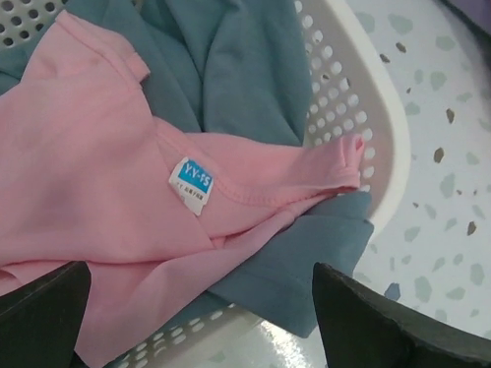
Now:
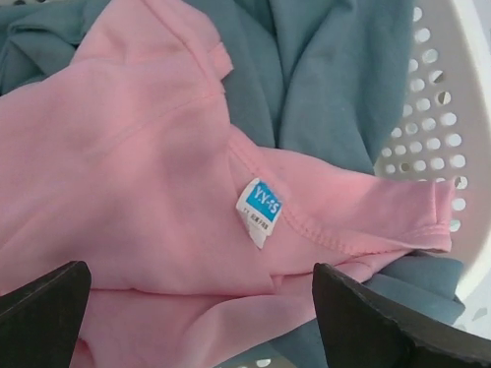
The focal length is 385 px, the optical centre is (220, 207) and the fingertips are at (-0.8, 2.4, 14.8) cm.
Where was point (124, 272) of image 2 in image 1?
[75, 246]
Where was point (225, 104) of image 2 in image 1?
[144, 98]
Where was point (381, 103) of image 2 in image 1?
[290, 84]
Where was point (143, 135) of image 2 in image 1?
[76, 131]
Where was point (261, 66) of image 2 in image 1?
[177, 69]
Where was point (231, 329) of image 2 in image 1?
[176, 283]
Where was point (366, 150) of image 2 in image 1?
[292, 129]
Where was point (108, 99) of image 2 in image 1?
[44, 107]
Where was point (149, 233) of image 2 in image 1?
[92, 211]
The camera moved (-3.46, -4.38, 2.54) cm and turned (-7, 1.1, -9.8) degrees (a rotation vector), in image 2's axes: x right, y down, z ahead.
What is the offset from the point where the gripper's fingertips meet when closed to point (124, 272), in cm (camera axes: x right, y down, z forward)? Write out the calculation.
Same point in image 1: (75, 246)
Lens distortion: small
Corrected for the turn = (75, 246) rotated by (7, -1.1, 9.8) degrees = (66, 173)
Parallax in y = 173 - 272 = -99 px
Pixels from centre = 173 - 207 = -34 px
Depth = (focal length * move down - pixels from centre * move ahead) / parallax = (385 * (-4.38) - (-34) * 2.54) / (-99) = (-1686.3 - (-86.36)) / (-99) = -1599.94 / (-99) = 16.2 cm
Right of the camera = (x - centre x) * depth / focal length = (124 - 220) * 16.2 / 385 = -4.0 cm
Down from the camera = (y - centre y) * depth / focal length = (272 - 207) * 16.2 / 385 = 2.7 cm
Offset = (right, down, depth) - fingertips = (-4.0, 2.7, 16.2) - (-0.8, 2.4, 14.8) = (-3.2, 0.3, 1.4) cm
Between the fingers? maybe
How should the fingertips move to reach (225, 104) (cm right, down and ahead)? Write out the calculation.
Same point in image 1: (144, 98)
Lens distortion: small
Corrected for the turn = (144, 98) rotated by (7, -1.1, 9.8) degrees = (157, 32)
Parallax in y = 32 - 104 = -72 px
Pixels from centre = 32 - 207 = -175 px
Depth = (focal length * move down - pixels from centre * move ahead) / parallax = (385 * (-4.38) - (-175) * 2.54) / (-72) = (-1686.3 - (-444.5)) / (-72) = -1241.8 / (-72) = 17.2 cm
Right of the camera = (x - centre x) * depth / focal length = (225 - 220) * 17.2 / 385 = 0.2 cm
Down from the camera = (y - centre y) * depth / focal length = (104 - 207) * 17.2 / 385 = -4.6 cm
Offset = (right, down, depth) - fingertips = (0.2, -4.6, 17.2) - (-0.8, 2.4, 14.8) = (1.0, -7.0, 2.4) cm
Between the fingers? no
